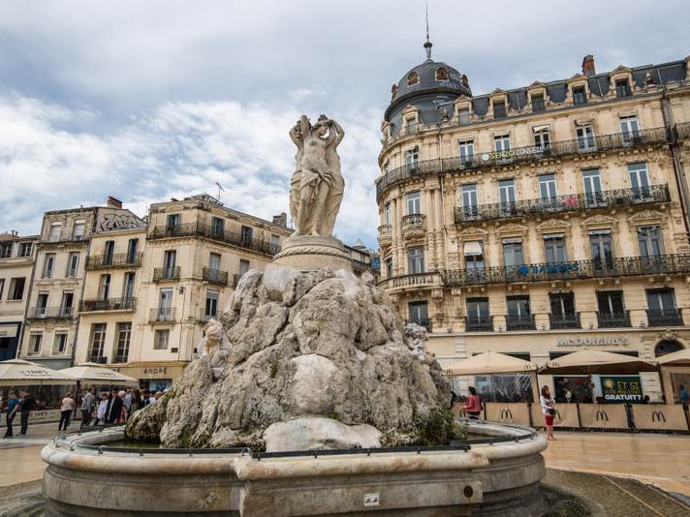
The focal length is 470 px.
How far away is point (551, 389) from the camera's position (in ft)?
81.2

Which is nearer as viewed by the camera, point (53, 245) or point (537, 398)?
point (537, 398)

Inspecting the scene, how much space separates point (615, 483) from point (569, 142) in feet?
82.5

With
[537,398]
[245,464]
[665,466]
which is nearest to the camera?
[245,464]

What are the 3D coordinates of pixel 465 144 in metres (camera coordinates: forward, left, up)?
(30.44, -7.83, 7.39)

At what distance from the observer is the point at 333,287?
304 inches

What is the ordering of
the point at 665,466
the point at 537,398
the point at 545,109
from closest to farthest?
the point at 665,466
the point at 537,398
the point at 545,109

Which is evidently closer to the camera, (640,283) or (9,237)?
(640,283)

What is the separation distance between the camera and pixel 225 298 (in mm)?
32558

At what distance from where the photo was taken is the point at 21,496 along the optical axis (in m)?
6.53

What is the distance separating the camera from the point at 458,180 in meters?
29.5

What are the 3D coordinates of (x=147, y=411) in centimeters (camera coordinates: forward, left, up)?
(728, 307, -239)

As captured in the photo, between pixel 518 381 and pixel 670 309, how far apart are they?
8612 mm

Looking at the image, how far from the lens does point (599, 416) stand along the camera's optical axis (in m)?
16.5

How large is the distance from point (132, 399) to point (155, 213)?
17.6m

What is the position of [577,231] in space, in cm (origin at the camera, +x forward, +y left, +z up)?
(2665, -1318, 151)

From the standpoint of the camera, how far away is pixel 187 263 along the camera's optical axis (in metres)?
31.7

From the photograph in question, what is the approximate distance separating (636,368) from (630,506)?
14667 mm

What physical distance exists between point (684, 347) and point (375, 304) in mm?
22669

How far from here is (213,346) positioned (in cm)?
792

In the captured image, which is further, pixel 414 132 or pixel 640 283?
pixel 414 132

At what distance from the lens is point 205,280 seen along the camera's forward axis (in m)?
31.7

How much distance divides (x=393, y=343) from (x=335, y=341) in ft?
4.41
